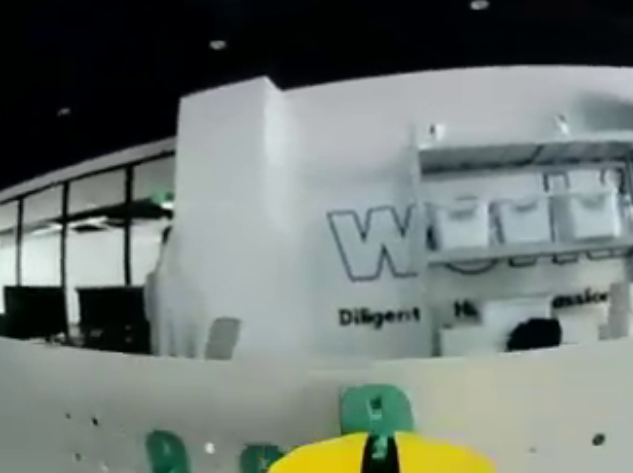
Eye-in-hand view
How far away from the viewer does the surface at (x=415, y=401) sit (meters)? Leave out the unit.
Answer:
0.136
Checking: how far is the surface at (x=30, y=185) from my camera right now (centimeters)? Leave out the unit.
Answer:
439.6
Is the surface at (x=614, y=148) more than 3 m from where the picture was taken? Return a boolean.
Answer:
false
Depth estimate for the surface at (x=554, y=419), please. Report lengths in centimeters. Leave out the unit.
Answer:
12.1
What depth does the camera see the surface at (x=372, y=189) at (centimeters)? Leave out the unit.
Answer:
271.7
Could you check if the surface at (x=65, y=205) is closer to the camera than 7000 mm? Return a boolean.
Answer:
true
